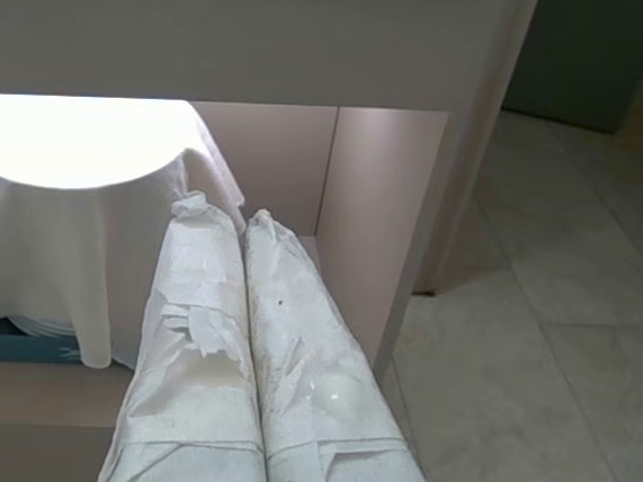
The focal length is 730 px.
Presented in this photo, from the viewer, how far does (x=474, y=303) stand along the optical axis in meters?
1.622

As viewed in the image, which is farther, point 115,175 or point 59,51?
point 115,175

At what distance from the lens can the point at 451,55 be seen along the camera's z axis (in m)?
0.550

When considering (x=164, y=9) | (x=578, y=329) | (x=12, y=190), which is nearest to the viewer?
(x=164, y=9)

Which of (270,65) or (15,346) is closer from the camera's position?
(270,65)

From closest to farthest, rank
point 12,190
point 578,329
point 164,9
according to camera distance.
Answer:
point 164,9, point 12,190, point 578,329

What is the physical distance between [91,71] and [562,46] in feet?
6.251

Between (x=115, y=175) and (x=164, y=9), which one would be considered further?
(x=115, y=175)

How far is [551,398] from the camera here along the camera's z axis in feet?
4.785

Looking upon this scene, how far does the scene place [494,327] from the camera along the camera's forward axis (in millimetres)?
1578

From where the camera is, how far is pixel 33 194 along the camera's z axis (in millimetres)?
676

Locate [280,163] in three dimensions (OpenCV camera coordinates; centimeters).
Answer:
(-5.9, -10.6, 102.2)

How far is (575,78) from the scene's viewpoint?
88.70 inches

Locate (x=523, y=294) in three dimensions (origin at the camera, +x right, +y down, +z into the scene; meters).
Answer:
(0.420, 0.118, 1.674)

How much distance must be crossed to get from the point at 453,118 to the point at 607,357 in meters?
1.130

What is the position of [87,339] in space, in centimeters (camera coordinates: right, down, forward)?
(-24.6, 10.3, 73.4)

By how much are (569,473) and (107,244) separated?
0.977m

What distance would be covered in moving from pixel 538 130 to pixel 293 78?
1.771 metres

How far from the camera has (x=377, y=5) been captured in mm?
517

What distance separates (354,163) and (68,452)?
1.543ft

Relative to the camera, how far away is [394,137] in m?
0.720

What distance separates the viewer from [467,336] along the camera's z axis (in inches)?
60.90

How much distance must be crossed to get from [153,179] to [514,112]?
1737 millimetres
